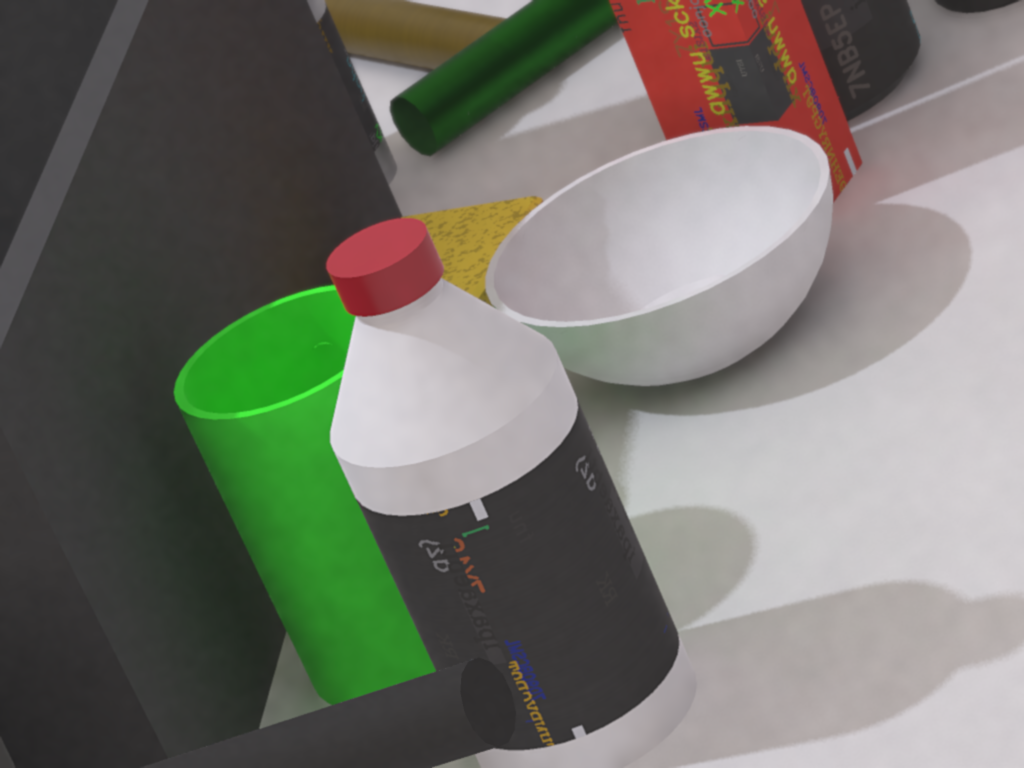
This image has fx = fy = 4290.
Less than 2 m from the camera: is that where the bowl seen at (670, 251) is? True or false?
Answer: true
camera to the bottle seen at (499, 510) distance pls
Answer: 1.19 m
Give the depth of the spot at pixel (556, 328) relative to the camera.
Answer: 1.38 m
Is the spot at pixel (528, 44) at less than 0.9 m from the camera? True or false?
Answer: false
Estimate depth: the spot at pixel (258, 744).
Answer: 1.04 m
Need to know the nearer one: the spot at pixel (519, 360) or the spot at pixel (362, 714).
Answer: the spot at pixel (362, 714)
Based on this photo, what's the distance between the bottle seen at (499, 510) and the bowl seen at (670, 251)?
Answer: 0.30 m
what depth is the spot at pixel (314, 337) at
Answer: 1.32 m
